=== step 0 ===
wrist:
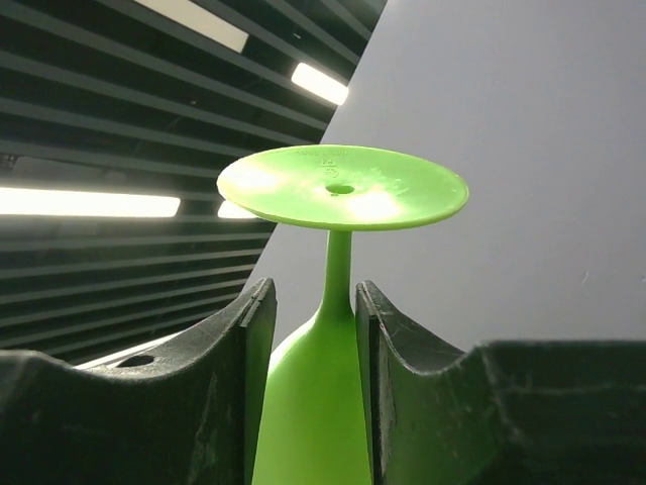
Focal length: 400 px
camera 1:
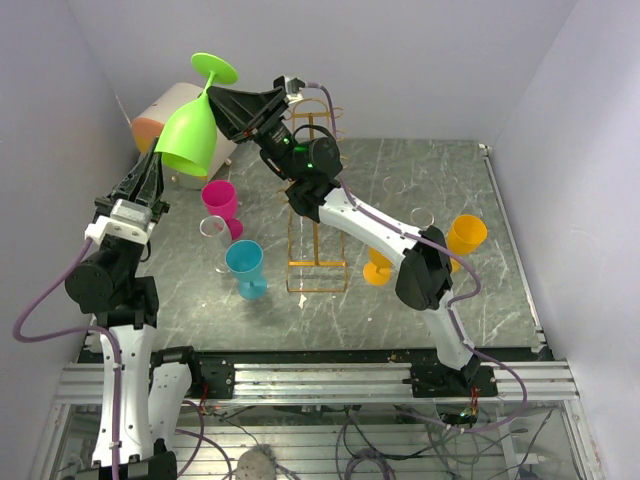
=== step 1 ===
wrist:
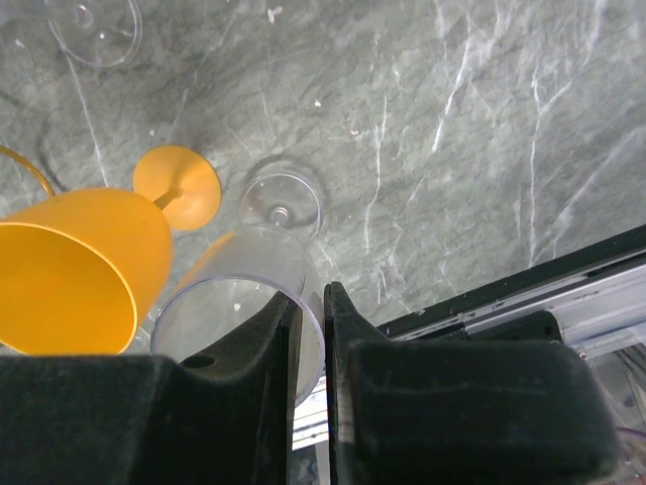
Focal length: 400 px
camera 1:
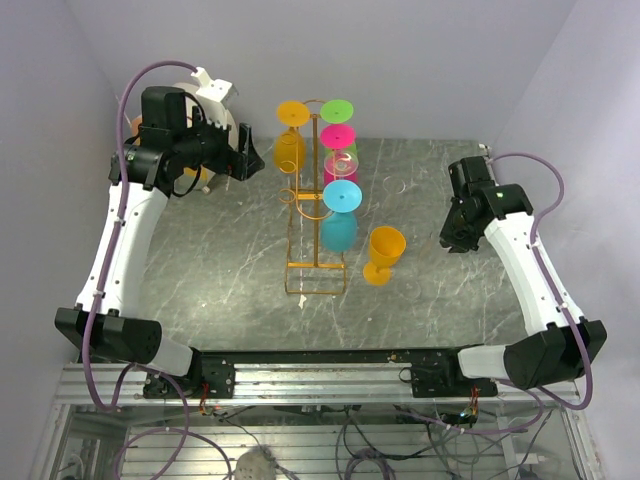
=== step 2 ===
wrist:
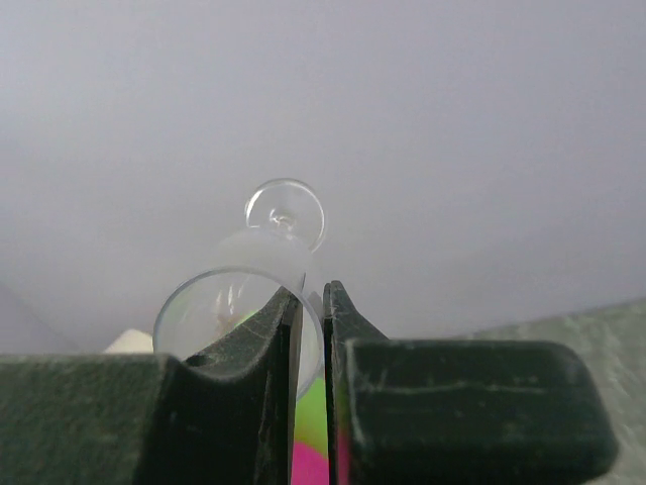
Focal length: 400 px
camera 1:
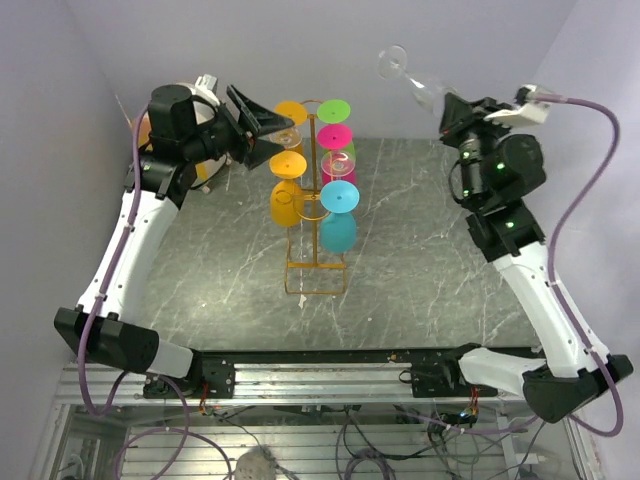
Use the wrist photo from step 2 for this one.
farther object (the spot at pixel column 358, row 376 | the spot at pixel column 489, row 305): the spot at pixel column 489, row 305
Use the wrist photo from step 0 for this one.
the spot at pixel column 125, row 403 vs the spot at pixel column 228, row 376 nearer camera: the spot at pixel column 125, row 403
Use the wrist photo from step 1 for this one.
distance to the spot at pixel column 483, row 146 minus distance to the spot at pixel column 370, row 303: -7 cm
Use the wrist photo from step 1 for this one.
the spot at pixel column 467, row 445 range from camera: 3 cm
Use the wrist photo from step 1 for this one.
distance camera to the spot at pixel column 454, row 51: 28 cm
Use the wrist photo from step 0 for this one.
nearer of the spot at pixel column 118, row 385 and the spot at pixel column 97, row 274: the spot at pixel column 118, row 385
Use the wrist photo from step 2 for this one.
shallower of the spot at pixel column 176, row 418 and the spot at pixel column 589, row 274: the spot at pixel column 176, row 418
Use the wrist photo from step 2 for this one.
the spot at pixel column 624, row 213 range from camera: 55 cm
